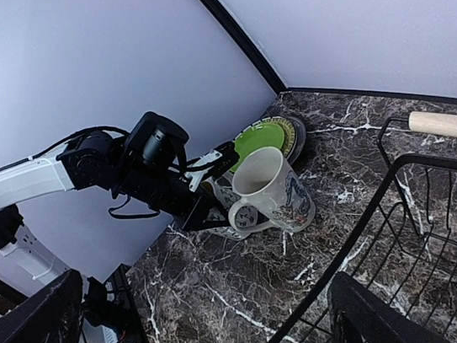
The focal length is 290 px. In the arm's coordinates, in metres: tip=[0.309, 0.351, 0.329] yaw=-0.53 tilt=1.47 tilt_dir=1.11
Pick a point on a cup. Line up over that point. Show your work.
Cup: at (268, 190)
Spot straight below the gripper: below the image
Error right in the image ≈ -0.041 m
Error up in the image ≈ 0.250 m
Image right, in the arm's axes = (cos(yaw), sin(yaw)) = (cos(-0.53), sin(-0.53)) = (0.863, -0.506)
Image up, in the arm's axes = (-sin(yaw), cos(yaw)) = (0.506, 0.863)
Move = error right × image right + error up × image up = -0.041 × (0.863, -0.506) + 0.250 × (0.506, 0.863) = (0.091, 0.236) m
Goal = tip + move = (0.309, 0.351) + (0.091, 0.236) = (0.400, 0.587) m
Distance to move = √(0.091² + 0.236²) = 0.253 m
Lined up before moving (within 0.02 m)? 0.253 ≥ 0.02, so no
